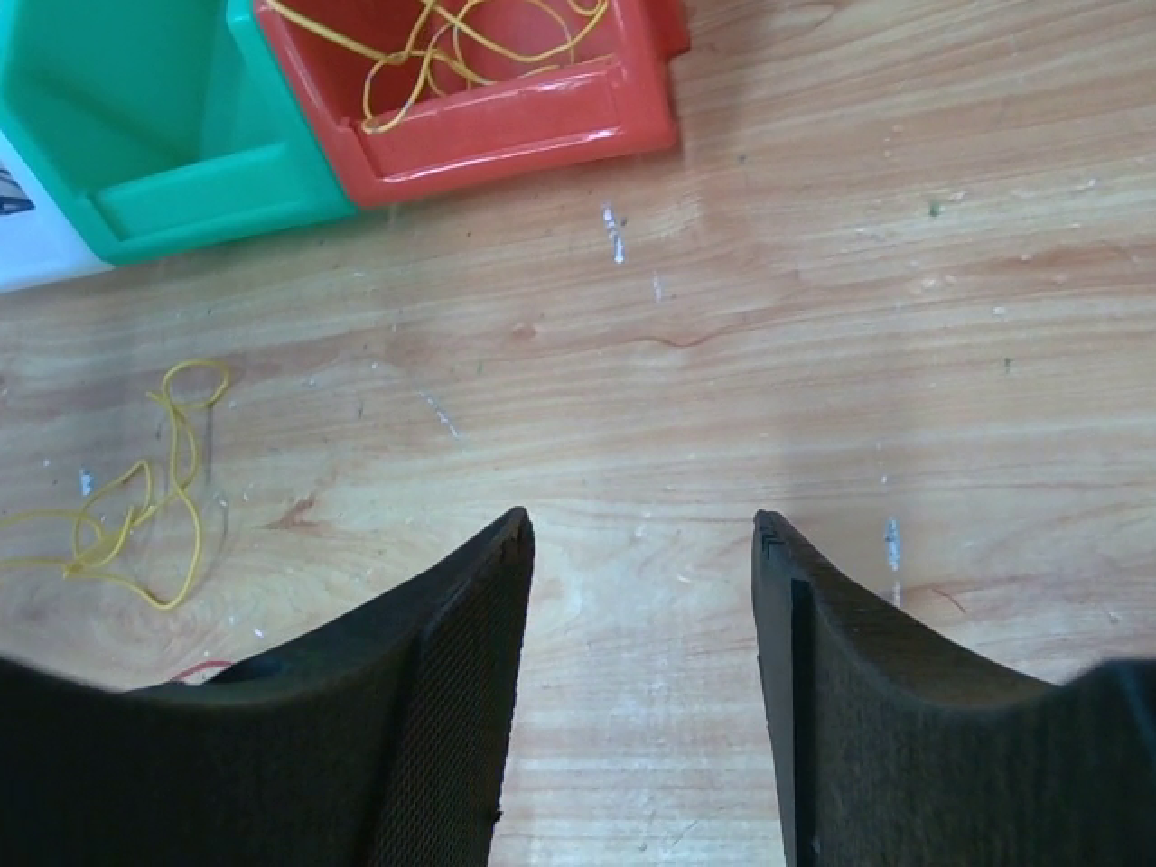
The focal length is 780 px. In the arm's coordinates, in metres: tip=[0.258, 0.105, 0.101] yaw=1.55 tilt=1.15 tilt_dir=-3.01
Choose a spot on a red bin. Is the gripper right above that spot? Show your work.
Red bin: at (578, 112)
Where the gripper would land: (751, 569)
Offset right in the picture ≈ -0.044 m
Offset up in the picture ≈ 0.140 m
Picture right, in the arm's axes = (cos(yaw), sin(yaw)) = (cos(1.55), sin(1.55)) = (0.021, 1.000)
Picture up, in the arm's axes = (-sin(yaw), cos(yaw)) = (-1.000, 0.021)
Move = offset right × picture right + offset up × picture up = -0.044 × (0.021, 1.000) + 0.140 × (-1.000, 0.021) = (-0.141, -0.041) m
Goal = tip + move = (0.258, 0.105) + (-0.141, -0.041) = (0.117, 0.064) m
Distance to move = √((-0.141)² + (-0.041)²) = 0.147 m
Lined up (within 0.02 m)? 0.147 ≥ 0.02, so no
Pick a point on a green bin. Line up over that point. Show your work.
Green bin: at (138, 98)
Where the gripper would land: (751, 569)
Offset right in the picture ≈ -0.255 m
Offset up in the picture ≈ 0.200 m
Picture right, in the arm's axes = (cos(yaw), sin(yaw)) = (cos(1.55), sin(1.55)) = (0.021, 1.000)
Picture up, in the arm's axes = (-sin(yaw), cos(yaw)) = (-1.000, 0.021)
Move = offset right × picture right + offset up × picture up = -0.255 × (0.021, 1.000) + 0.200 × (-1.000, 0.021) = (-0.205, -0.251) m
Goal = tip + move = (0.258, 0.105) + (-0.205, -0.251) = (0.053, -0.146) m
Distance to move = √((-0.205)² + (-0.251)²) = 0.324 m
Lined up before moving (within 0.02 m)? 0.324 ≥ 0.02, so no
